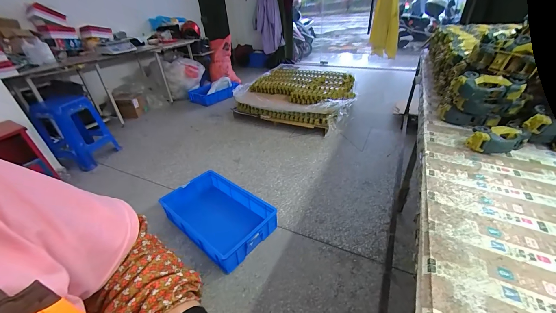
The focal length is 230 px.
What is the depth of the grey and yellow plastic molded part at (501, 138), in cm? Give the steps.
Edges: (465, 140), (528, 139)
True span: about 18.2 cm
Span in pixels = sqrt((528 - 465)^2 + (140 - 139)^2) = 63 px
Distance = focal length * true span / span in pixels = 230 * 18.2 / 63 = 66.4 cm
